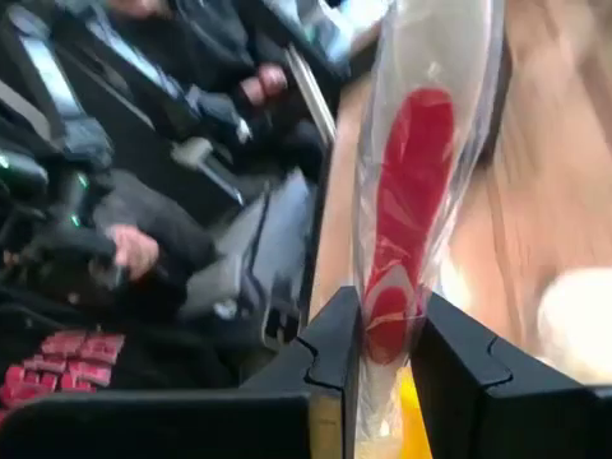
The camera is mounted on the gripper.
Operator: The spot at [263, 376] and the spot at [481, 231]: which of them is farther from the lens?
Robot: spot at [481, 231]
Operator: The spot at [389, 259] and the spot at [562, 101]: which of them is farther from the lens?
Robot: spot at [562, 101]
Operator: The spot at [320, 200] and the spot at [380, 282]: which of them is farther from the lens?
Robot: spot at [320, 200]
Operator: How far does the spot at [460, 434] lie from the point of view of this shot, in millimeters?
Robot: 65
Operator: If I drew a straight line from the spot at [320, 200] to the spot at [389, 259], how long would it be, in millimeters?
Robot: 477
